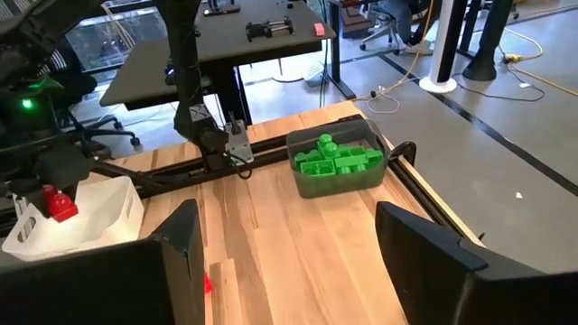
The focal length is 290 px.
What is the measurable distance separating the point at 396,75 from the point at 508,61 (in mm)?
1012

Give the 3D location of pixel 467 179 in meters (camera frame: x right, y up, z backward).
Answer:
(1.008, -0.097, -1.705)

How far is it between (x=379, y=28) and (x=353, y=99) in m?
1.250

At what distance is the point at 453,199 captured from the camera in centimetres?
160.4

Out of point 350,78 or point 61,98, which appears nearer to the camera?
point 61,98

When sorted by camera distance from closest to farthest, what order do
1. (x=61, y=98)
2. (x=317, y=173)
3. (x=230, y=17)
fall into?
(x=317, y=173) < (x=230, y=17) < (x=61, y=98)

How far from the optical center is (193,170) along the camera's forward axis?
0.703 meters

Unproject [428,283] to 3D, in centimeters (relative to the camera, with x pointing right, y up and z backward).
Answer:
(3.2, -2.9, -7.0)

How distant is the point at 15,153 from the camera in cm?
39.9

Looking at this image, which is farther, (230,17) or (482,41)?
(482,41)

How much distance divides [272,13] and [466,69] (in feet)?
7.228

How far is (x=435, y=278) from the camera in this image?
6.7 centimetres

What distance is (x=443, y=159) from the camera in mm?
1850

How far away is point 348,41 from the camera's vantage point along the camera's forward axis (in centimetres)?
348.2

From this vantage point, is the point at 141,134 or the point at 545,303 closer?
the point at 545,303

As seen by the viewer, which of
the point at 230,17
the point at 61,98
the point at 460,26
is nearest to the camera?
the point at 230,17

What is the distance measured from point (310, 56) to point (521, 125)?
6.750 ft

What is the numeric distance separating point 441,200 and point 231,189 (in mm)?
427

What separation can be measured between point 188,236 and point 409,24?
11.003 ft

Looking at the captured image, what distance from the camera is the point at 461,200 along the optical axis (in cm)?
159.3

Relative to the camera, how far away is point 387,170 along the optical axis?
0.640 metres

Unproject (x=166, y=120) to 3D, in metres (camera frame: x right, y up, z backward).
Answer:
(-1.110, 0.366, -2.538)

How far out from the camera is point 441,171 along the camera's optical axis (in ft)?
5.814
